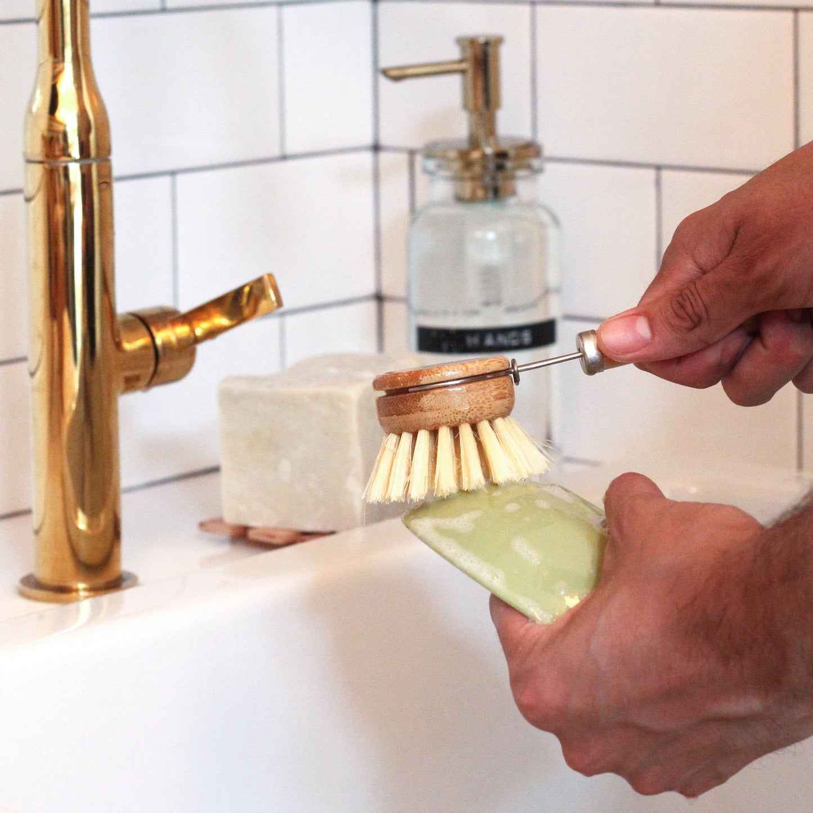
The distance between the lens and the faucet base plate seen at (71, 593) is 80 centimeters.
The direct distance between the soap dispenser pump seen at (483, 237) and the bamboo dish brush seen at (459, 425) works out to 29 centimeters.
From the lens, the soap dispenser pump seen at (483, 237) is about 95 centimeters away.
